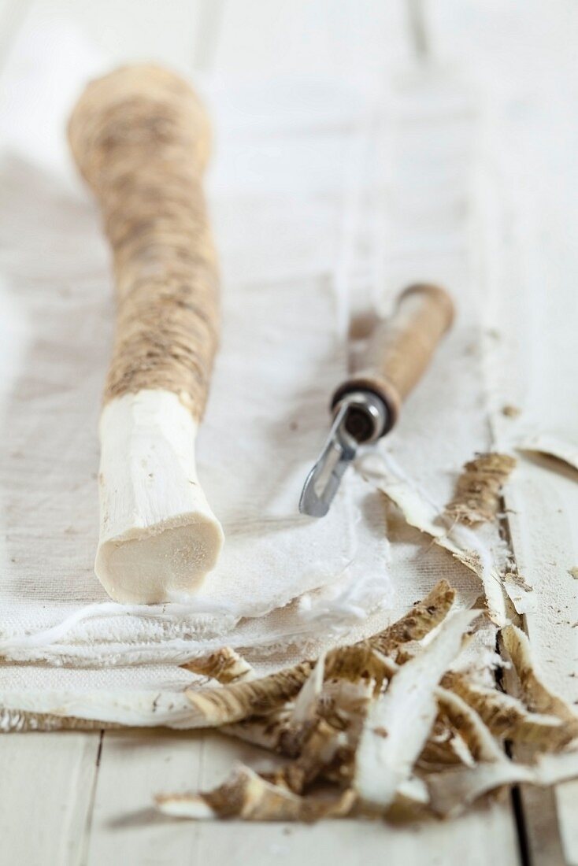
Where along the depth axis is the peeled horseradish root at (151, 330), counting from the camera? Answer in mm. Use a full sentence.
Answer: Seen from the camera, the peeled horseradish root at (151, 330) lies at a depth of 529 mm.
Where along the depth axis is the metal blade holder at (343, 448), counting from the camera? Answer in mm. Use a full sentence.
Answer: Seen from the camera, the metal blade holder at (343, 448) lies at a depth of 504 mm.
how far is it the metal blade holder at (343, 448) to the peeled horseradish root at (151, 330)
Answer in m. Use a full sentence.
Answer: The direct distance between the metal blade holder at (343, 448) and the peeled horseradish root at (151, 330) works out to 0.080 m.
